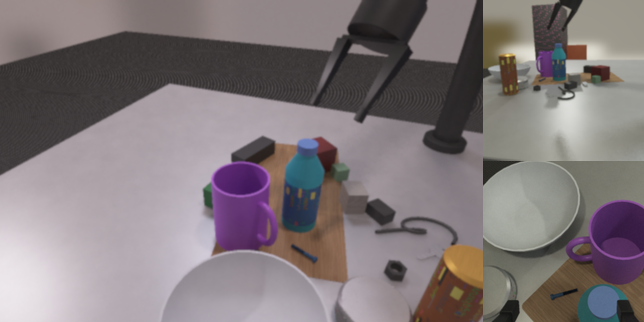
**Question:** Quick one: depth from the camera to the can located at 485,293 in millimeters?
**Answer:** 374 millimeters

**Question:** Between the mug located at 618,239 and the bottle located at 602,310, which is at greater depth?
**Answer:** the mug

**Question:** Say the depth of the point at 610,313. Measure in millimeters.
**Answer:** 219 millimeters

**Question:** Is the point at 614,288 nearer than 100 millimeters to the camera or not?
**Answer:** no

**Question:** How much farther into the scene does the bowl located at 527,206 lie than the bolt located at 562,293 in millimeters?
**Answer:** 90 millimeters

